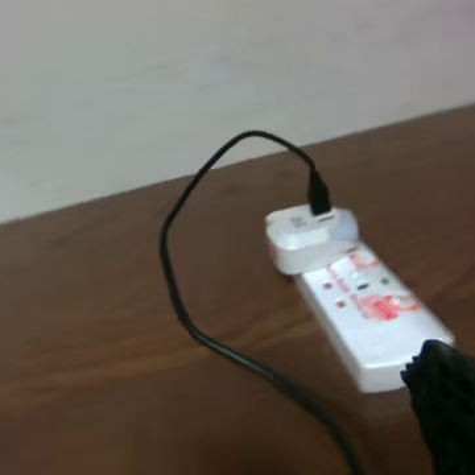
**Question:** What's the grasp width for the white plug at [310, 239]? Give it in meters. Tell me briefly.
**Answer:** A grasp on the white plug at [310, 239] requires a jaw opening of about 0.070 m.

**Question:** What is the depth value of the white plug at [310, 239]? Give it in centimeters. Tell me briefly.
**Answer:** The range from the camera to the white plug at [310, 239] is 33.2 cm.

